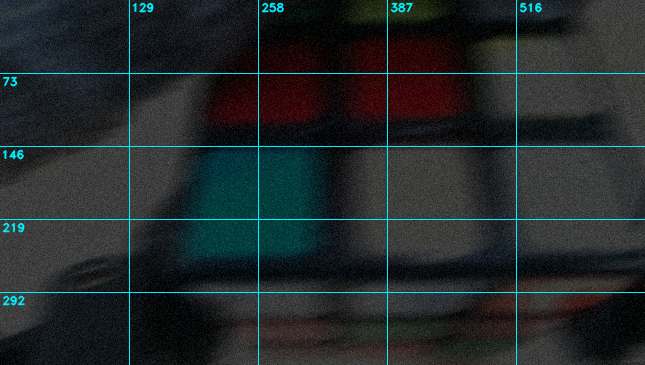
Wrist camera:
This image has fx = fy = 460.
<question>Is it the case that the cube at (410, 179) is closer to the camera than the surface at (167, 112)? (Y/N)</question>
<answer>Y.</answer>
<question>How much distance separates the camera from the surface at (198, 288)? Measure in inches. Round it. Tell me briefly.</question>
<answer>The surface at (198, 288) sits about 3 inches away.</answer>
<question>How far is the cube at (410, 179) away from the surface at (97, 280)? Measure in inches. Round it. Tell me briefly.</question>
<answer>2 inches</answer>
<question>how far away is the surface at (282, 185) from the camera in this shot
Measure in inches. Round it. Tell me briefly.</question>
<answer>About 3 inches from the camera.</answer>
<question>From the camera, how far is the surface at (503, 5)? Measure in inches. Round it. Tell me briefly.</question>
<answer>I'd say 3 inches.</answer>
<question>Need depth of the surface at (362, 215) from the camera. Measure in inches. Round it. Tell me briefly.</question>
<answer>Around 3 inches.</answer>
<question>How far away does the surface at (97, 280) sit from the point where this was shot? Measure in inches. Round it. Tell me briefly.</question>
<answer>Around 3 inches.</answer>
